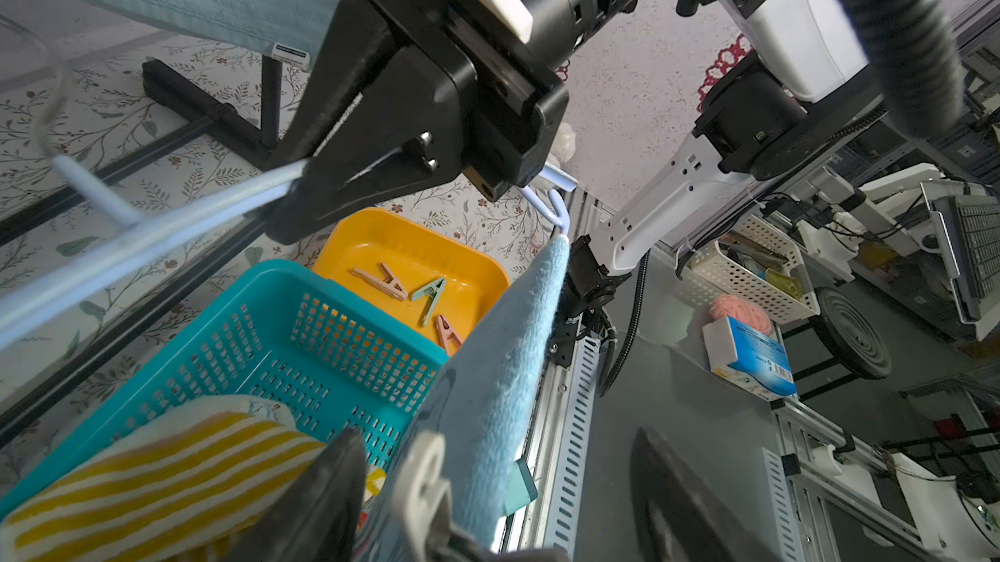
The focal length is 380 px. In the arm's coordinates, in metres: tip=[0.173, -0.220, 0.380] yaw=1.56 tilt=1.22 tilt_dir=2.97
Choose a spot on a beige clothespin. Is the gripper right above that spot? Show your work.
Beige clothespin: at (390, 287)
Going straight down, the gripper lands at: (340, 550)
Error right in the image ≈ -0.006 m (measured in the arm's xy plane; from this camera angle, the point appears right of the landing spot)
Error up in the image ≈ 0.258 m
Image right, in the arm's axes = (cos(yaw), sin(yaw)) = (cos(1.56), sin(1.56)) = (0.011, 1.000)
Image up, in the arm's axes = (-sin(yaw), cos(yaw)) = (-1.000, 0.011)
Move = error right × image right + error up × image up = -0.006 × (0.011, 1.000) + 0.258 × (-1.000, 0.011) = (-0.258, -0.003) m
New position = tip + move = (0.173, -0.220) + (-0.258, -0.003) = (-0.085, -0.223) m
Distance to move = √((-0.258)² + (-0.003)²) = 0.258 m
Lined up (within 0.02 m)? 0.258 ≥ 0.02, so no
